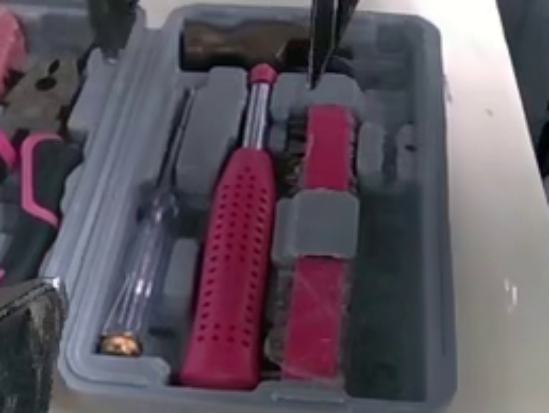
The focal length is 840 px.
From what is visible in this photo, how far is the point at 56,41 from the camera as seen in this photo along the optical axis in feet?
1.155

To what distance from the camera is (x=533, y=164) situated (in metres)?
0.328

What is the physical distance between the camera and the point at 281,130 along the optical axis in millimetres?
311

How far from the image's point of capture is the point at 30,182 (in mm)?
283

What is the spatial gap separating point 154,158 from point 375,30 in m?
0.114

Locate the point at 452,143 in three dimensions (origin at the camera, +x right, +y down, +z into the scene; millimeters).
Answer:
(72, -25, 338)

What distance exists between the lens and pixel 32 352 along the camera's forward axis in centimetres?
9.2

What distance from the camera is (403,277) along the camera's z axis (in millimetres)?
277

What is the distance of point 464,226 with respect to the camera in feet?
1.014

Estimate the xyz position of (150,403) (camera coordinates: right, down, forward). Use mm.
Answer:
(-35, 55, 234)

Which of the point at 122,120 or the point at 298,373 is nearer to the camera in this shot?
the point at 298,373

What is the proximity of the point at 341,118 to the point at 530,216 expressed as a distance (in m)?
0.080

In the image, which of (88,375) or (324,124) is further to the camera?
(324,124)

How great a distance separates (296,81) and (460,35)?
103mm

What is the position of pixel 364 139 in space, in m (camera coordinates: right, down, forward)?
(0.033, -0.024, 0.307)

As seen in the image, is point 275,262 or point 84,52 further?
point 84,52

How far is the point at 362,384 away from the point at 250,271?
4.8cm

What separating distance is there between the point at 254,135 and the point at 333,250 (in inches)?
2.42

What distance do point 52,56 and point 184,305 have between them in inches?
5.51

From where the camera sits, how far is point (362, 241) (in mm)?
282

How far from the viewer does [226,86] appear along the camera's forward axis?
1.055ft
